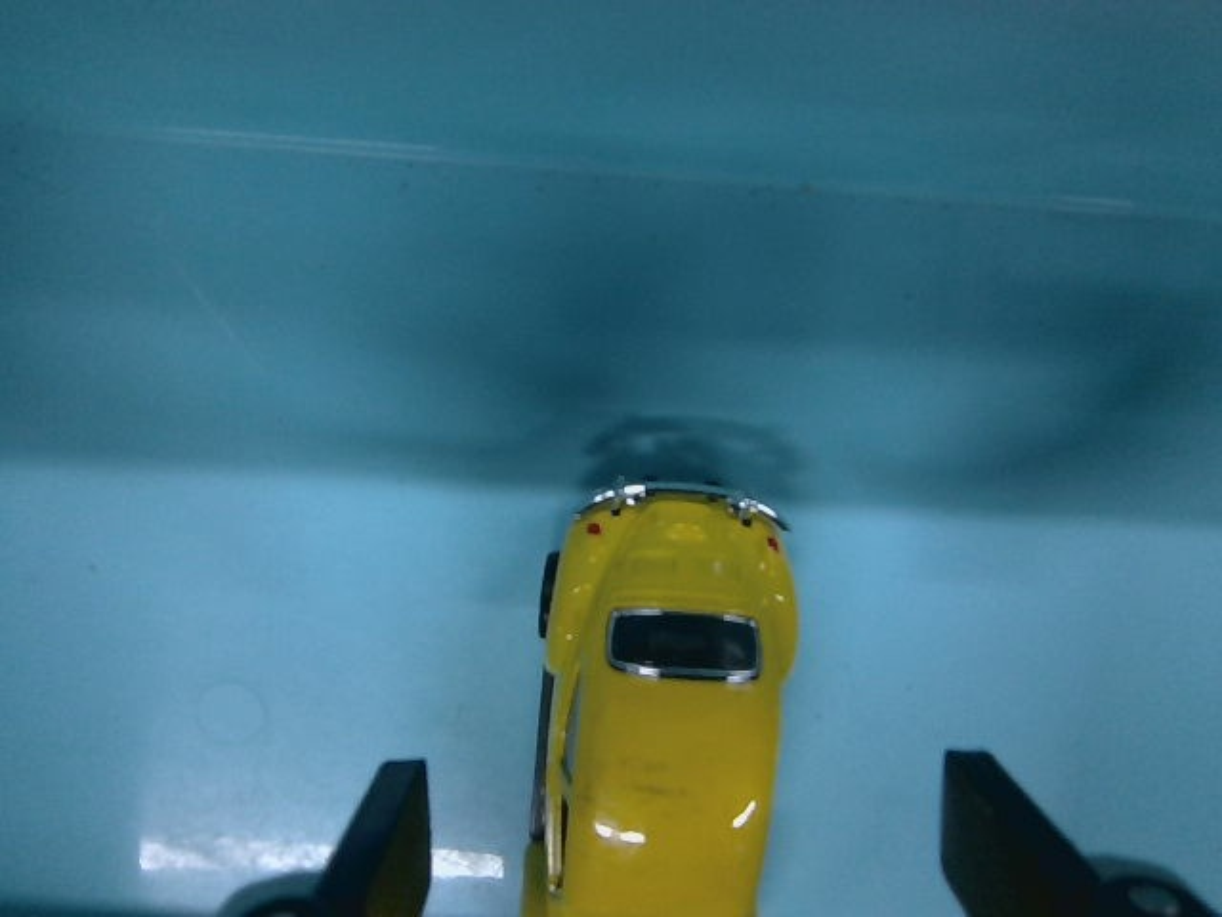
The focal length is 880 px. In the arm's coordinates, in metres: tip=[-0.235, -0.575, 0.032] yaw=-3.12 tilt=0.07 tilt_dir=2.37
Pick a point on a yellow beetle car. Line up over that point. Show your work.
Yellow beetle car: pixel (659, 746)
Where the gripper would land: (682, 784)
Offset right in the image ≈ -0.006 m
Offset up in the image ≈ 0.017 m
Image right, in the arm's axes = (cos(yaw), sin(yaw)) = (cos(-3.12), sin(-3.12)) = (-1.000, -0.022)
Image up, in the arm's axes = (-sin(yaw), cos(yaw)) = (0.022, -1.000)
Move = offset right × image right + offset up × image up = -0.006 × (-1.000, -0.022) + 0.017 × (0.022, -1.000) = (0.006, -0.017) m
New position = tip + move = (-0.235, -0.575) + (0.006, -0.017) = (-0.229, -0.592) m
Distance to move = √(0.006² + (-0.017)²) = 0.018 m
Lined up already (within 0.02 m)? 0.018 < 0.02, so yes
